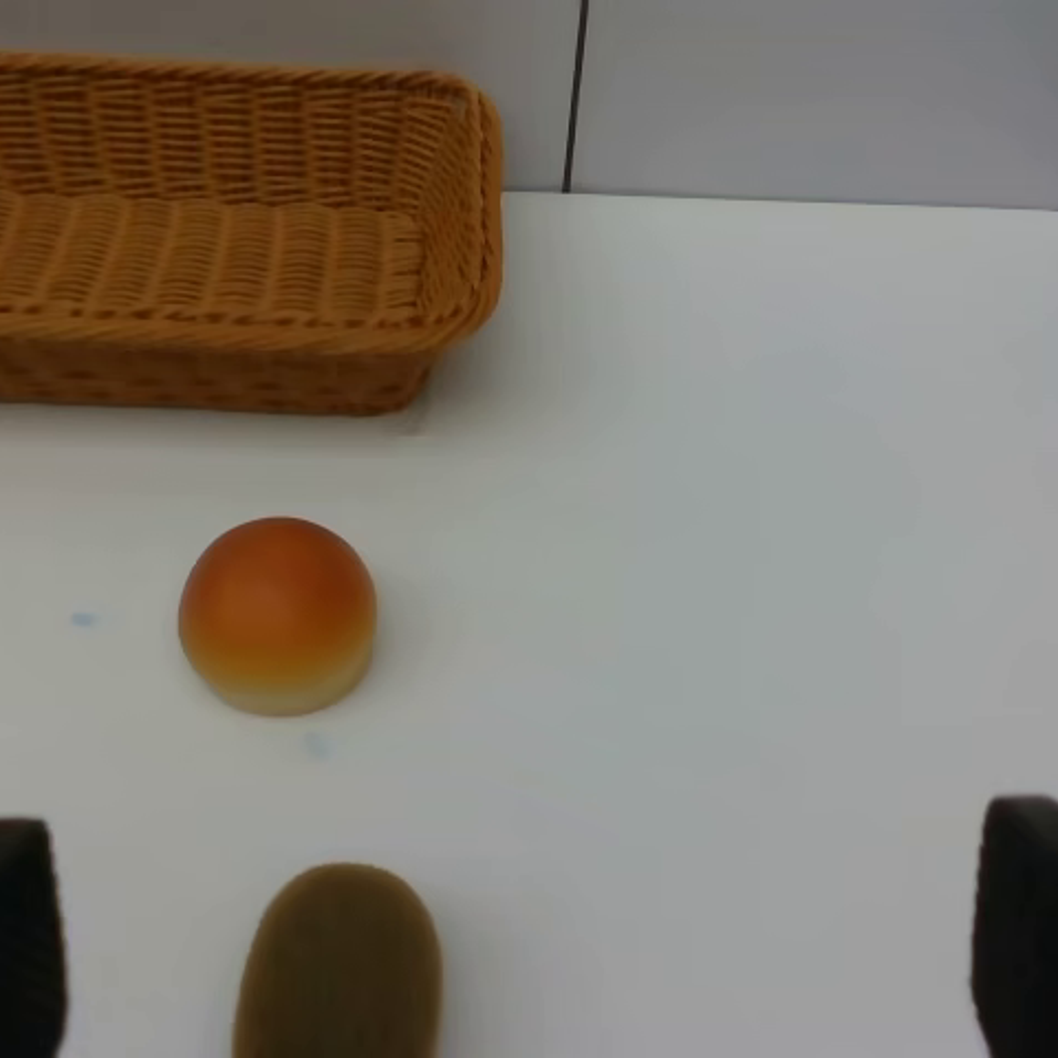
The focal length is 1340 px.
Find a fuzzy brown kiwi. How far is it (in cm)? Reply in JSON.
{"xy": [342, 975], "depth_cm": 34.6}
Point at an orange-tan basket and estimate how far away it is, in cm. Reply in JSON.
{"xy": [65, 230], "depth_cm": 62.2}
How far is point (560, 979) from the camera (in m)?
0.393
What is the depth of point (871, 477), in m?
0.539
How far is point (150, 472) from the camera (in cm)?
52.3
